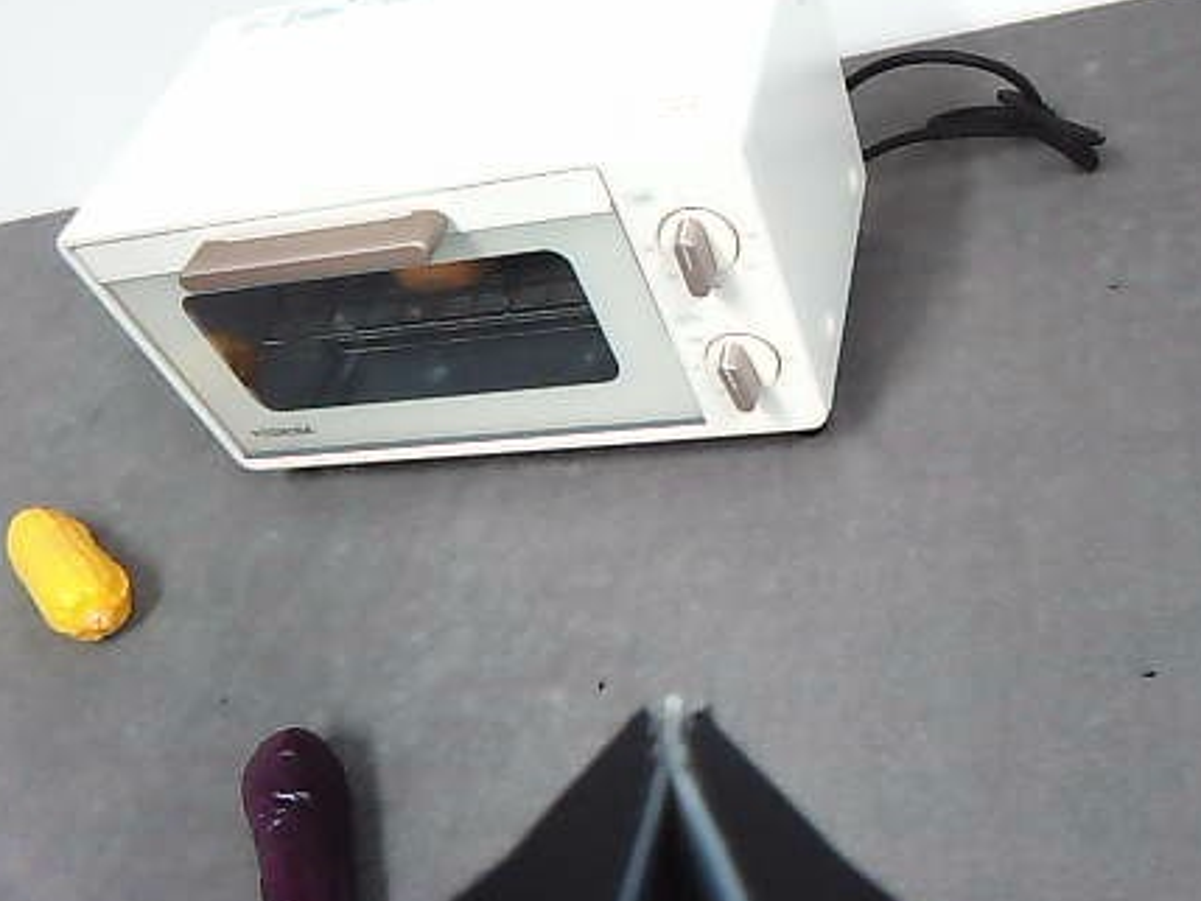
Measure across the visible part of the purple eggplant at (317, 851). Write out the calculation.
True size ~ 4.0 cm
Edge pixels: (258, 862), (352, 846)
Size in the image = sqrt((352 - 258)**2 + (862 - 846)**2) = 95 px
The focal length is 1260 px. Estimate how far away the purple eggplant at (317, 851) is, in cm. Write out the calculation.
Distance from the camera = focal length * true size / size in the image = 1260 * 4.0 / 95 = 53.1 cm
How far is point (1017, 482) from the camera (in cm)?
61.2
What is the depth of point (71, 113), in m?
0.988
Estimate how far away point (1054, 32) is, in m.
0.844
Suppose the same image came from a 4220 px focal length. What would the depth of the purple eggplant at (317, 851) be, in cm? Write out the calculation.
Distance from the camera = focal length * true size / size in the image = 4220 * 4.0 / 95 = 177.7 cm
